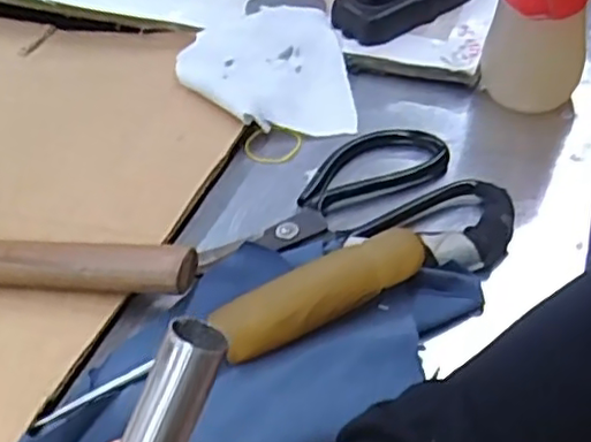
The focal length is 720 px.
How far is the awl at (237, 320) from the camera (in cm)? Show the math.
Edges: (32, 429), (422, 236)
Physical size ~ 19.6 cm
Size in pixels = sqrt((422 - 32)**2 + (429 - 236)**2) = 435 px
Distance from the camera = focal length * physical size / size in pixels = 720 * 19.6 / 435 = 32.4 cm
